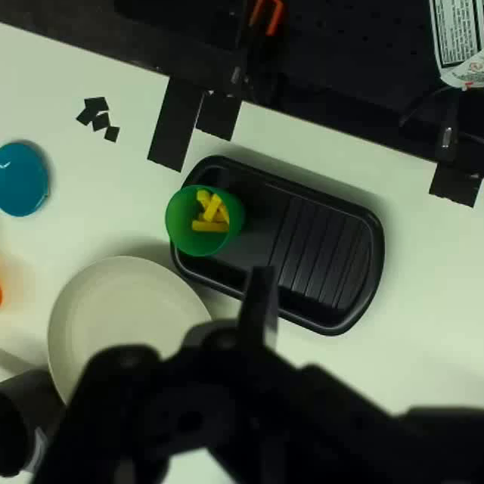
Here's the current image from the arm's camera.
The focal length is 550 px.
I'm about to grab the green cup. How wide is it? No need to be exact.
9 cm.

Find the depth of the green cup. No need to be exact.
63 cm.

